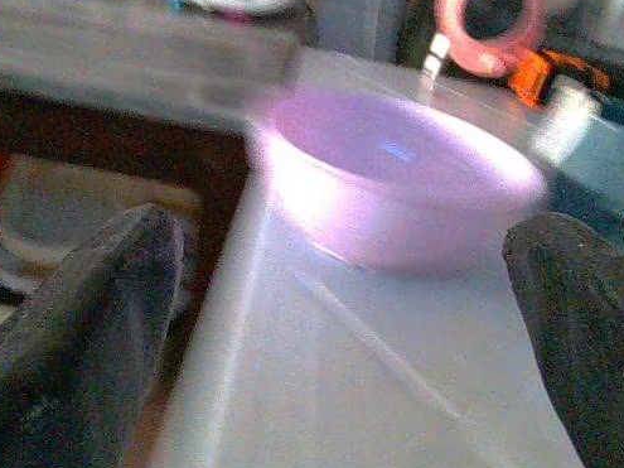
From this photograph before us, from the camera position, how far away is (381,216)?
0.21 metres

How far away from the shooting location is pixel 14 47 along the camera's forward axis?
44.9 centimetres

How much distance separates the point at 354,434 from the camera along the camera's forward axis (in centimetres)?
17.9

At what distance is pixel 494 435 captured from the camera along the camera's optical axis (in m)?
0.19

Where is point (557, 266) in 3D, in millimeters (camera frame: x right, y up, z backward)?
(40, -5, -83)

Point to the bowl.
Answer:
(400, 174)

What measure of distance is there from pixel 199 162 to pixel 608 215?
323mm

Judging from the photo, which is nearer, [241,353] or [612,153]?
[241,353]

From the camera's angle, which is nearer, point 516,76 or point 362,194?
point 362,194

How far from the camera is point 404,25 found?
0.93 metres

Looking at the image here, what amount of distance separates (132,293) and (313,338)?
5.69 inches

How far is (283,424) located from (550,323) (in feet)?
0.37

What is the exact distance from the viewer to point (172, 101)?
41.9cm

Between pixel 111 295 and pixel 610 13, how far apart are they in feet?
2.69

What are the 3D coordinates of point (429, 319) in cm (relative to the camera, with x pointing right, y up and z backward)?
(5.4, -4.0, -24.1)

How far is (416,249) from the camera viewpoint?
0.22 m

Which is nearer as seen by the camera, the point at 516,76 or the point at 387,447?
the point at 387,447

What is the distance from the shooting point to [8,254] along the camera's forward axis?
2.794ft
